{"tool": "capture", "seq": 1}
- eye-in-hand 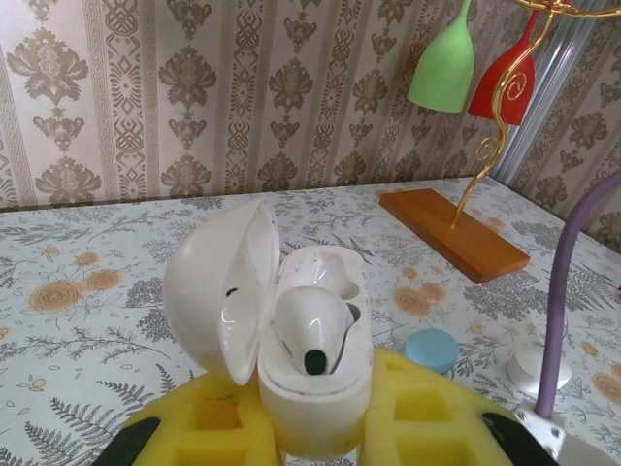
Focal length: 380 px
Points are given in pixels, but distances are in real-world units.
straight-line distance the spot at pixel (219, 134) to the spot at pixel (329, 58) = 19.0cm
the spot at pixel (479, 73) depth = 69.1cm
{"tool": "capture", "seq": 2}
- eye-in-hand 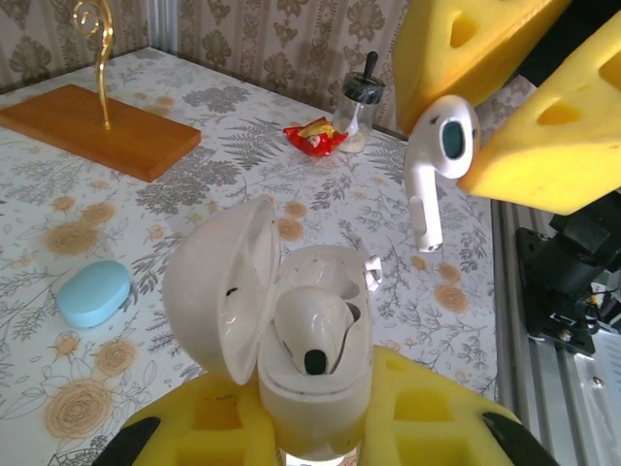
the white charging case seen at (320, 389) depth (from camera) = 5.8cm
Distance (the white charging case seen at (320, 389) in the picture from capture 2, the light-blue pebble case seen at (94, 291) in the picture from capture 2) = 30.3cm
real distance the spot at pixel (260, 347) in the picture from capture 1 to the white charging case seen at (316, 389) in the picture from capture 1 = 1.3cm
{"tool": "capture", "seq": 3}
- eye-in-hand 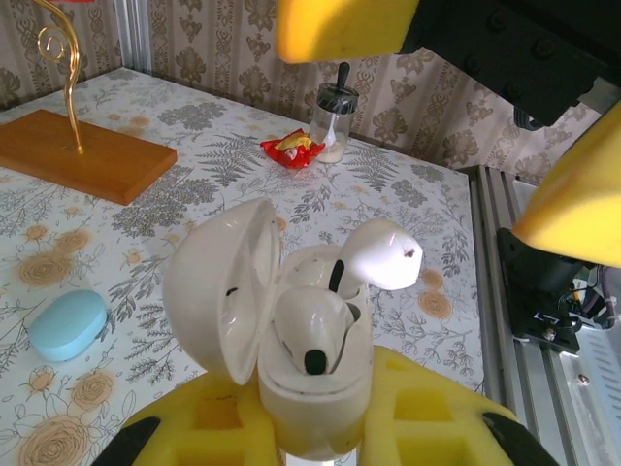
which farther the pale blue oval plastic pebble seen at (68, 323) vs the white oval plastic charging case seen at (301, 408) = the pale blue oval plastic pebble
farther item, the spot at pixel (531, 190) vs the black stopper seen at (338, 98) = the spot at pixel (531, 190)
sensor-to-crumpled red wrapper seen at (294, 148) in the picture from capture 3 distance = 55.7cm
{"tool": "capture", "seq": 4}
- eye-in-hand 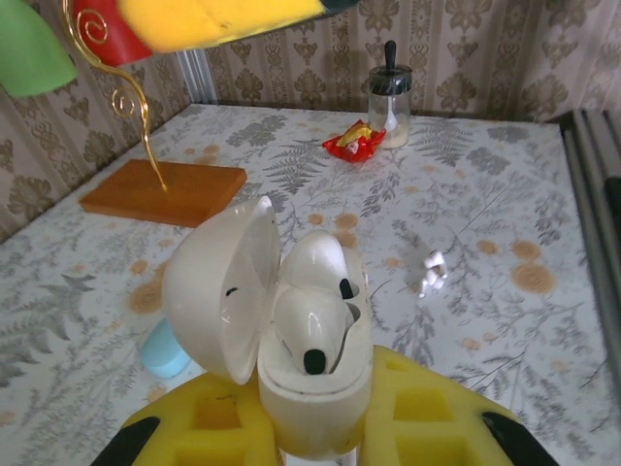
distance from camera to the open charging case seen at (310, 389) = 5.8cm
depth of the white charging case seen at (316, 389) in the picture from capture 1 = 5.8cm
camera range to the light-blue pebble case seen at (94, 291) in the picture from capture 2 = 30.3cm
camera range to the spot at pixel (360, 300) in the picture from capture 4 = 7.7cm
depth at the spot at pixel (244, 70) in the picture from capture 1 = 48.9cm
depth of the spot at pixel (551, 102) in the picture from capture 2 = 6.5cm
